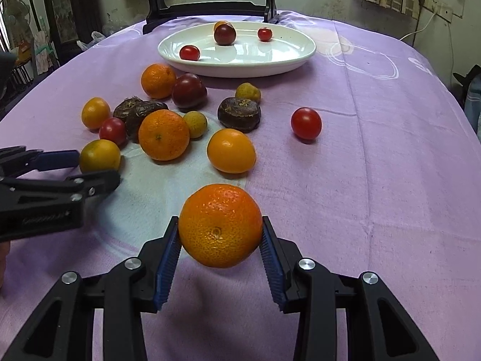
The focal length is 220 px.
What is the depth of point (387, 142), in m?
0.183
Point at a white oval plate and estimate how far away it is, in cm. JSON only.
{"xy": [250, 57], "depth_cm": 31.7}
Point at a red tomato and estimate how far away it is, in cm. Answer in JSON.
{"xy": [306, 120], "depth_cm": 18.5}
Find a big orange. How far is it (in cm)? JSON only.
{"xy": [220, 225], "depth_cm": 9.6}
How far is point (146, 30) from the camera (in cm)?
52.3
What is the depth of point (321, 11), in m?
0.809
